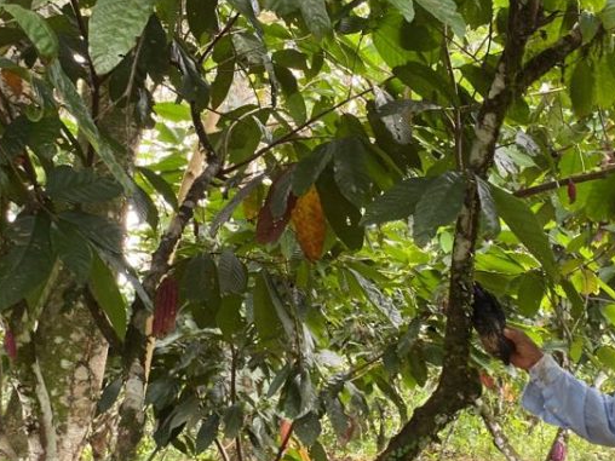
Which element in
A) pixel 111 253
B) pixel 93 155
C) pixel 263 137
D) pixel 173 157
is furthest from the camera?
pixel 173 157

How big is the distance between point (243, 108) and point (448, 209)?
632 mm

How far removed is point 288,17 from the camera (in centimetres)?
111

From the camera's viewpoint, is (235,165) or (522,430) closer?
(235,165)

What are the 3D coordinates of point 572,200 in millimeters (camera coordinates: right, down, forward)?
(551, -63, 1952)

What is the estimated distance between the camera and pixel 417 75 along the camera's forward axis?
1.56 metres

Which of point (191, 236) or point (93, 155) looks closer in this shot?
point (93, 155)

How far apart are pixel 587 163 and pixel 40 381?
4.61ft

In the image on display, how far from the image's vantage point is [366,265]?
2.13 m

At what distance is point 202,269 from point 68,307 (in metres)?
0.32

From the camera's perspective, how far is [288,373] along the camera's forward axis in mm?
2301

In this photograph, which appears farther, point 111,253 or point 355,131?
point 355,131

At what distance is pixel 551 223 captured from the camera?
2.38 m

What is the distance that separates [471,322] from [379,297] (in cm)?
58

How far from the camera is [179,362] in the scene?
8.10 feet

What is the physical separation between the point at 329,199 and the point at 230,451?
1773mm

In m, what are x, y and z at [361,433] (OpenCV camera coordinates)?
(0.26, 0.99, 4.55)

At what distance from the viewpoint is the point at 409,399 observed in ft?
19.4

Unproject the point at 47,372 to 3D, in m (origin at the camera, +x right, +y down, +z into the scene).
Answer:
(-0.56, 0.31, 2.05)

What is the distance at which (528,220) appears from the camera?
135 cm

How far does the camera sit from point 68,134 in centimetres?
145

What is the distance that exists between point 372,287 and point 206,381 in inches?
26.6

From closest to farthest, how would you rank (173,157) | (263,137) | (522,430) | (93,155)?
(93,155) < (263,137) < (173,157) < (522,430)
